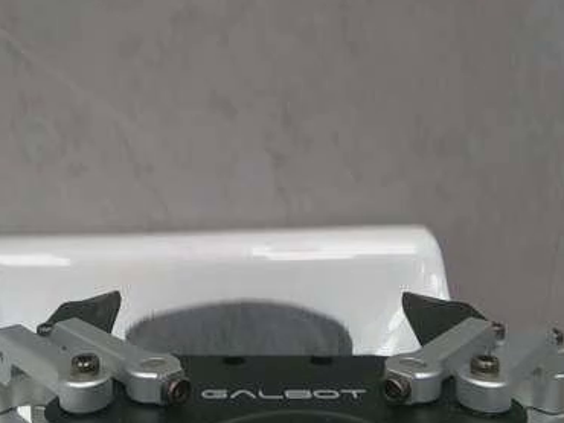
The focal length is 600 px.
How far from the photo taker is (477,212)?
12.69 inches

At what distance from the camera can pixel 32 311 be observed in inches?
11.16

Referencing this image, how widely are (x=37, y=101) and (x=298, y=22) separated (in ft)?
0.419

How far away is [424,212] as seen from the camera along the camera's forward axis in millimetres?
319

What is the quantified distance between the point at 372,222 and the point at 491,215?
0.208 feet

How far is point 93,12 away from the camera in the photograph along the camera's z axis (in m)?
0.257

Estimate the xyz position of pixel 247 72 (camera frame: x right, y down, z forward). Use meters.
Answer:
(-0.016, -0.066, 0.277)

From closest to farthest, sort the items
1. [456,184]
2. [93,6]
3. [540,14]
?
[93,6], [540,14], [456,184]

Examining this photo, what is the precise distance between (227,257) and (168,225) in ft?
0.116

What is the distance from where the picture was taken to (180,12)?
10.31 inches

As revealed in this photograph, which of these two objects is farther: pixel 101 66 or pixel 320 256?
pixel 320 256

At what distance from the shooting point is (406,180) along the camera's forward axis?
310mm

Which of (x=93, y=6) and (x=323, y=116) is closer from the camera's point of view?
(x=93, y=6)

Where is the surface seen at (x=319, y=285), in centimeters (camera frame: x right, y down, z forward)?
(1.8, 3.6, 29.7)

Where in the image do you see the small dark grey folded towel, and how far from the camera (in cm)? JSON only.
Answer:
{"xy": [238, 327], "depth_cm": 29.3}

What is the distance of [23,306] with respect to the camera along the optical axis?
0.929 ft

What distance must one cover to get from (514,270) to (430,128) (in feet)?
0.325

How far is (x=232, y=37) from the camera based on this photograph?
27.0 centimetres
